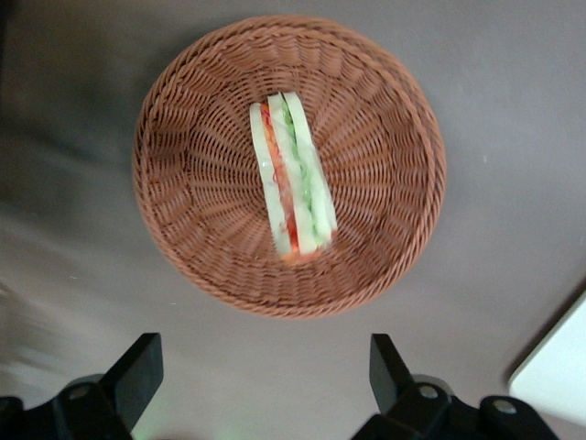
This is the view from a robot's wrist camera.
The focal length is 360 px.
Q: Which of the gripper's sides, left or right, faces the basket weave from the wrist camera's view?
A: Left
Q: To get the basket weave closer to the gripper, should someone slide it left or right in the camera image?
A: Right
